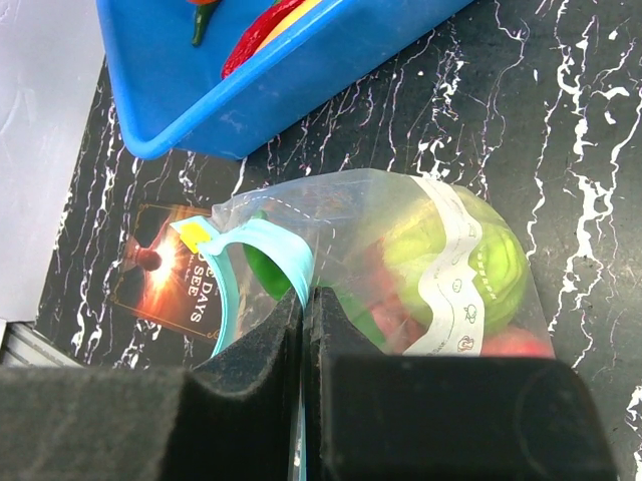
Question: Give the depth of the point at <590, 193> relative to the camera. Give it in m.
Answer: 0.325 metres

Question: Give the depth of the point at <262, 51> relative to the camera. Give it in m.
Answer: 0.347 metres

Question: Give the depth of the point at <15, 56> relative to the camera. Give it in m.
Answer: 0.627 metres

